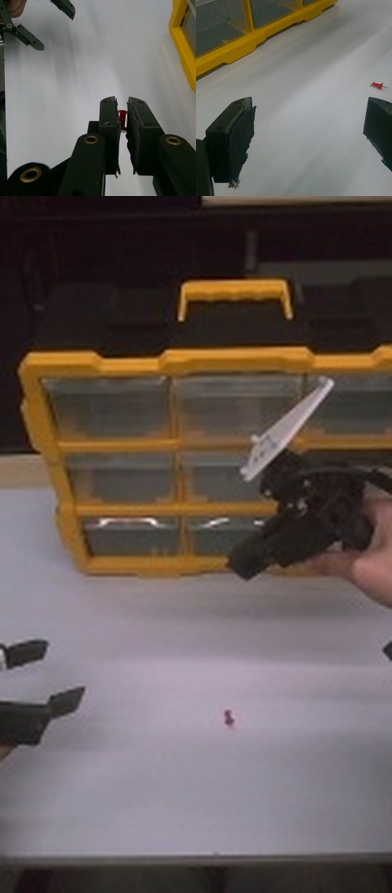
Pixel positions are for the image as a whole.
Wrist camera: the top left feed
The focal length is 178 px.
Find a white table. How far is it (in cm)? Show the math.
Location: (94, 61)
Endpoints: (5, 87), (188, 85)
Span in pixels = √((188 − 5)² + (87 − 85)²) = 183 px
True span ≈ 33.5 cm
Depth = focal length × true span / span in pixels = 178 × 33.5 / 183 = 32.6 cm
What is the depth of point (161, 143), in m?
0.067
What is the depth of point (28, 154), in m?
0.292
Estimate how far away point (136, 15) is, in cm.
37.4
